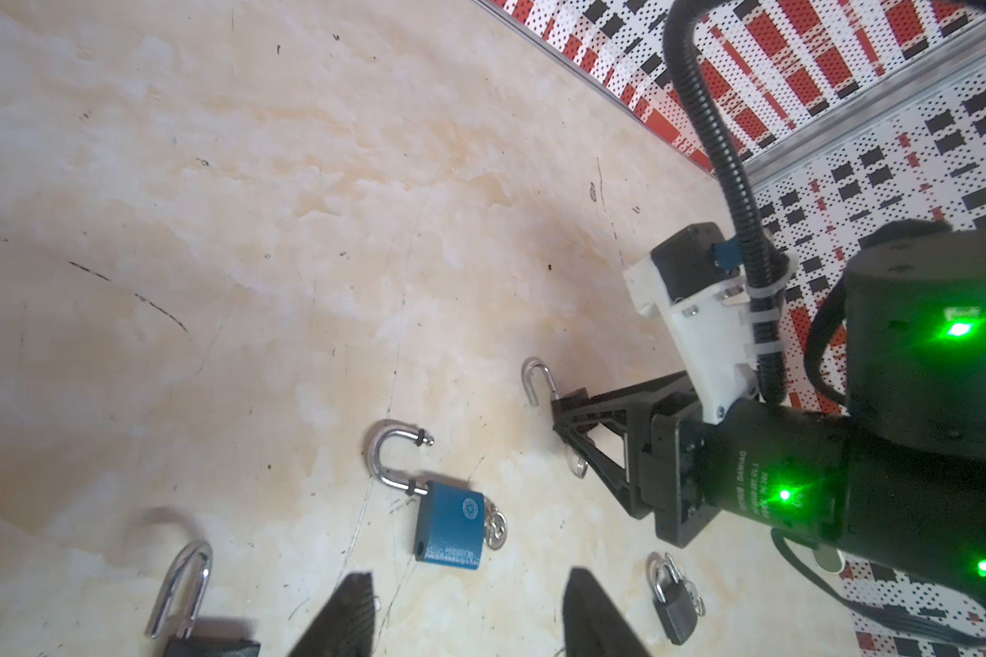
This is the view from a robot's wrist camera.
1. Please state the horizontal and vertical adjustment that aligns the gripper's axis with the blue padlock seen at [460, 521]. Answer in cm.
left: 0.2; down: 9.0
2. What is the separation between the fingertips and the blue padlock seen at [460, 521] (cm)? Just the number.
13.9
